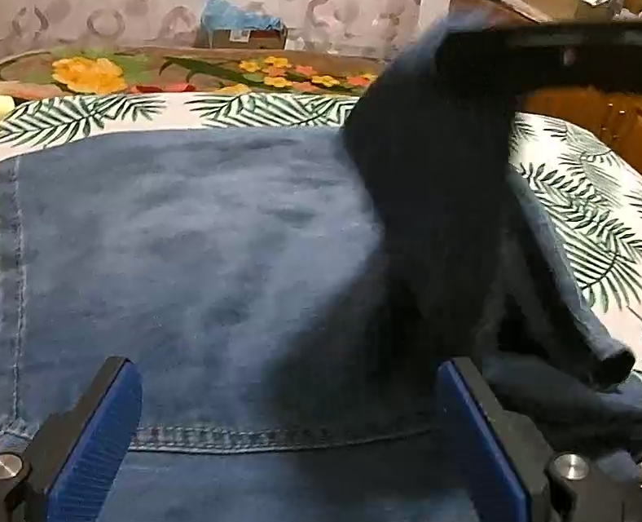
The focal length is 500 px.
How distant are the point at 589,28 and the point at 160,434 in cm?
17.8

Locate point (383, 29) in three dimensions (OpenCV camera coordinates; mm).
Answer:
(289, -1020, 2072)

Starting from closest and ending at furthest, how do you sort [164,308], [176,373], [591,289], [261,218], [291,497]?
1. [291,497]
2. [176,373]
3. [164,308]
4. [261,218]
5. [591,289]

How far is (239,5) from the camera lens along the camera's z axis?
1.87 m

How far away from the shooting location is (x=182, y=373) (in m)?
0.18

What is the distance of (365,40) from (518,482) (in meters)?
2.25

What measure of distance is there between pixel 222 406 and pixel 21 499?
114 mm

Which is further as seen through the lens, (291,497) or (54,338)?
(54,338)

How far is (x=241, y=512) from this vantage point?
146 mm

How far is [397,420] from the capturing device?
0.611 ft

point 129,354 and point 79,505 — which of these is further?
point 129,354

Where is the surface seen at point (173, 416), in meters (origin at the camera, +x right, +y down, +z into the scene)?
(-0.051, 0.055, 0.167)

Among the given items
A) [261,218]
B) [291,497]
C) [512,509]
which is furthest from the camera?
[261,218]

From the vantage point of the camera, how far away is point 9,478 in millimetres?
65

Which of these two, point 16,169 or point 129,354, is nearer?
point 129,354

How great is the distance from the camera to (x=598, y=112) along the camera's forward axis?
148.6cm

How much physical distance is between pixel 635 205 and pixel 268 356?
423 mm

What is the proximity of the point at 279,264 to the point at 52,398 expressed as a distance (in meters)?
0.12

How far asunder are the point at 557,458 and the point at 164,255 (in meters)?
0.19

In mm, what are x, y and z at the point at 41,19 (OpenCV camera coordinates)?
(-1106, -958, 1625)

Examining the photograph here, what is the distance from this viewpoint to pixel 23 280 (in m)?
0.21

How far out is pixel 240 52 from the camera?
137.5cm

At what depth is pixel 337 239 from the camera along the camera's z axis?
9.98 inches
